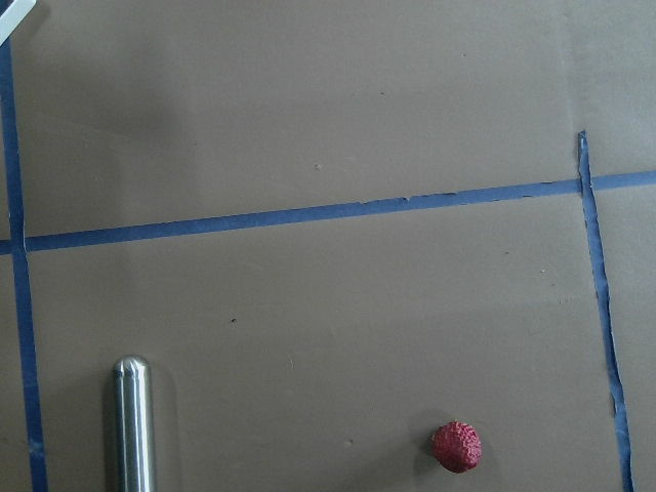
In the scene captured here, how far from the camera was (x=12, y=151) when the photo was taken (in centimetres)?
32.0

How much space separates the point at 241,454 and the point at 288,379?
0.190ft

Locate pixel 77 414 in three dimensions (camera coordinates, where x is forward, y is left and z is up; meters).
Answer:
(0.312, 0.165, -0.109)

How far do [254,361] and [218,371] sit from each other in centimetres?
2.5

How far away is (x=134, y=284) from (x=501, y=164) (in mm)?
270

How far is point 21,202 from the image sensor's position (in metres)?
0.32

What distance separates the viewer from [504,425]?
13.07 inches

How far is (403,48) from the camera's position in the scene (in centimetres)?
34.4

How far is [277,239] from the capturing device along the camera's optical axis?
32.9cm

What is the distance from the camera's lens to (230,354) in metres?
0.32

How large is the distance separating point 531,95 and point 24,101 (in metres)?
0.36

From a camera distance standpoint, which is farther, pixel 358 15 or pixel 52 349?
pixel 358 15

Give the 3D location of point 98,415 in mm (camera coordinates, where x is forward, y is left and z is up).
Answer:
(313, 151, -110)

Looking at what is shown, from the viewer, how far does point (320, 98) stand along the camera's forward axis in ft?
1.11

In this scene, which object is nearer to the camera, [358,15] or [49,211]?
[49,211]

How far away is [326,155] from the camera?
0.34 m

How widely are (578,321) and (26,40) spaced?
1.421 feet

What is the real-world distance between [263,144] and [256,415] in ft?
0.61

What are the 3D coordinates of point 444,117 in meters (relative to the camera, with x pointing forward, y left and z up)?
(0.343, -0.083, 0.095)

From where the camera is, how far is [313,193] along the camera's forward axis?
13.11 inches
